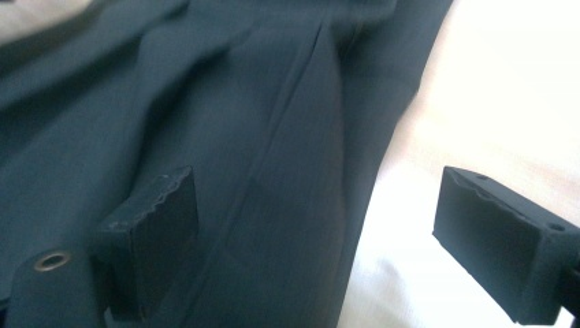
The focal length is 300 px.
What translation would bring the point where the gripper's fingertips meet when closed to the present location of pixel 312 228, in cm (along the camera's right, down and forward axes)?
(0.2, 2.2, 2.9)

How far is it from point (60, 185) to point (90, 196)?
0.086ft

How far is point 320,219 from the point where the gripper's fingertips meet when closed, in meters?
0.037

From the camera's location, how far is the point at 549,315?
0.210 feet

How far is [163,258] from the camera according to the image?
7.4 cm

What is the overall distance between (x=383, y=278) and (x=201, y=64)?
17.2cm

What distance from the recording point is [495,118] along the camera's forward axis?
0.166 m

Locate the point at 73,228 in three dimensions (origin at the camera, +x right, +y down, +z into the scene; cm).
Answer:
(-11.4, 3.4, 15.6)

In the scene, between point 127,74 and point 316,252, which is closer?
point 316,252

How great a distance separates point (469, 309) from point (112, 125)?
219 millimetres

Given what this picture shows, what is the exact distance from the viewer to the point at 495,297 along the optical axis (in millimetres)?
72

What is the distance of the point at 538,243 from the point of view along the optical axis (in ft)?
0.204

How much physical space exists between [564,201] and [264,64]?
177mm

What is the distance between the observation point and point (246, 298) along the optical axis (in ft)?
0.406

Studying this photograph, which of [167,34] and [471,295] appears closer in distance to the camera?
[471,295]

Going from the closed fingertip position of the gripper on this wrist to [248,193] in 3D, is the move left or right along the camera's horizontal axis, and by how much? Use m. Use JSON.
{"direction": "left", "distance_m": 0.030}

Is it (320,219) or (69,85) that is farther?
(69,85)

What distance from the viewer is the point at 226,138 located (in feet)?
0.565

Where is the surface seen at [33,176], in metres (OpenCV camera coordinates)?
(-0.156, 0.007, 0.180)

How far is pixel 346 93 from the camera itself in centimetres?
18.4

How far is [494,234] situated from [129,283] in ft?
0.281

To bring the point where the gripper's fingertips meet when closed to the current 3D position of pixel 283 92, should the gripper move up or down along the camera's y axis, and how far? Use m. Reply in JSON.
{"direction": "up", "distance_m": 0.053}

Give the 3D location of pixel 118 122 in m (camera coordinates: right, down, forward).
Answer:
(-0.109, -0.027, 0.188)

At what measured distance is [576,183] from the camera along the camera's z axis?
5.69 inches

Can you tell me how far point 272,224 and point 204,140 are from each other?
0.067m
